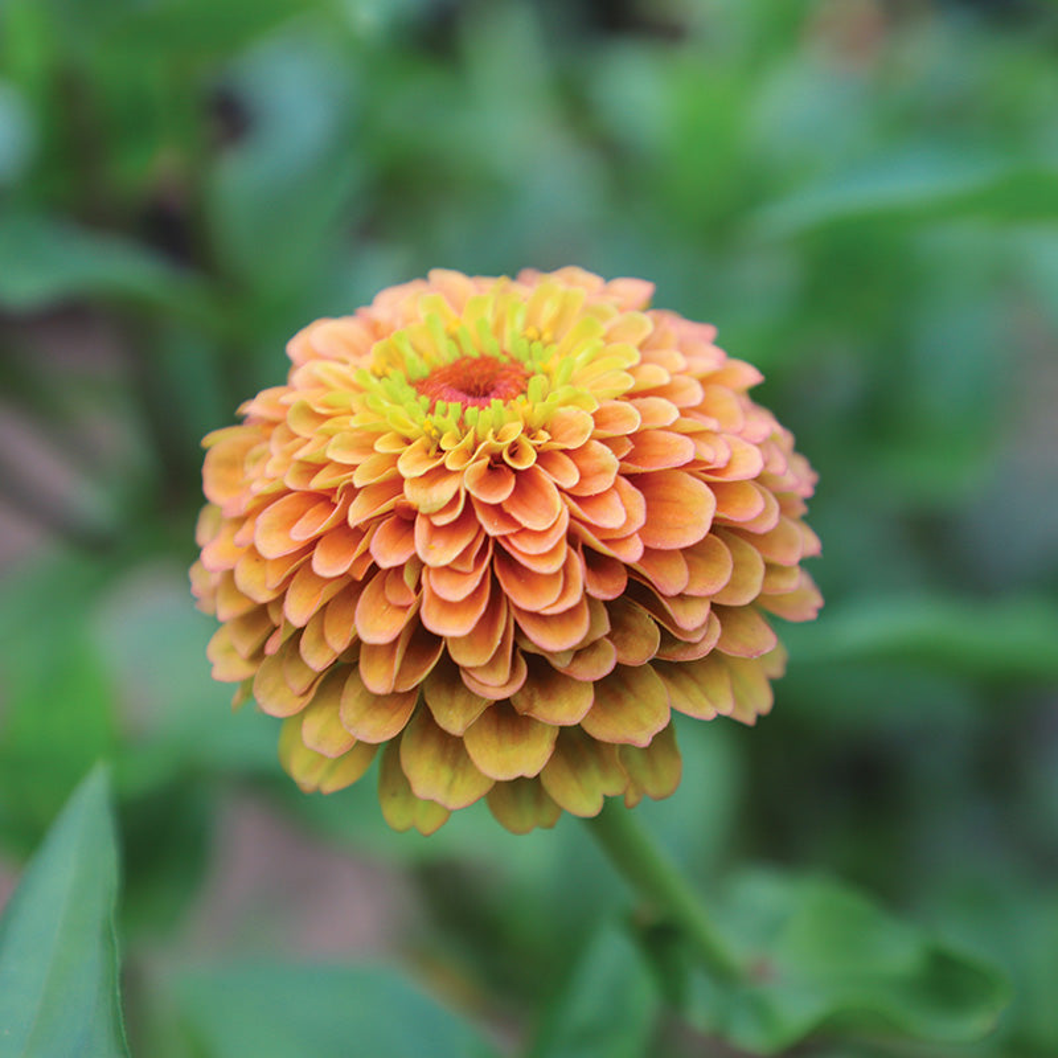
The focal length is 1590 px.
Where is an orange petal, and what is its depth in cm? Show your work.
Location: (439, 765)
Edge pixels: (407, 725), (472, 803)
Size in the image = sqrt((472 - 407)**2 + (803 - 725)**2) = 102 px
True size ~ 1.1 cm
Depth = focal length * true size / size in the image = 1590 * 1.1 / 102 = 17.1 cm
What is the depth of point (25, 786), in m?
0.286
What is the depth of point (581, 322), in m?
0.193
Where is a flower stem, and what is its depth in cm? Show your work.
Location: (661, 886)
Edge pixels: (602, 811), (738, 979)
Size in the image = sqrt((738 - 602)**2 + (979 - 811)**2) = 216 px
True size ~ 2.9 cm
Depth = focal length * true size / size in the image = 1590 * 2.9 / 216 = 21.3 cm
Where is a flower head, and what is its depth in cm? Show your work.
Location: (504, 544)
Edge pixels: (197, 597), (811, 491)
Size in the image = sqrt((811 - 197)**2 + (597 - 491)**2) = 623 px
True size ~ 7.1 cm
Depth = focal length * true size / size in the image = 1590 * 7.1 / 623 = 18.1 cm
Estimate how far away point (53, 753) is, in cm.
28.7
